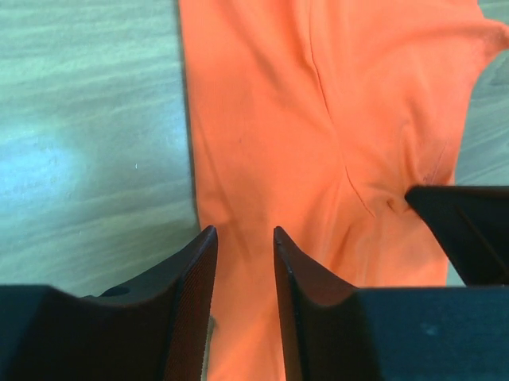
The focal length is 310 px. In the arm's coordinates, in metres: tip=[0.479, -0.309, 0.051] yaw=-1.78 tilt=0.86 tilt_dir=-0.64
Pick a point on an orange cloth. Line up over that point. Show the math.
Orange cloth: at (329, 103)
Spot straight below the gripper: (224, 223)
Offset right in the image ~ 0.067 m
Offset up in the image ~ 0.069 m
Image right, in the arm's axes = (cos(yaw), sin(yaw)) = (cos(-1.78), sin(-1.78)) = (-0.208, -0.978)
Image up, in the arm's axes = (-sin(yaw), cos(yaw)) = (0.978, -0.208)
Move = offset right * image right + offset up * image up = 0.067 * (-0.208, -0.978) + 0.069 * (0.978, -0.208) = (0.054, -0.080) m
Goal = tip + move = (0.479, -0.309) + (0.054, -0.080) = (0.533, -0.389) m
Distance to move = sqrt(0.054**2 + (-0.080)**2) = 0.097 m
Lined up already (within 0.02 m)? 0.097 >= 0.02, so no
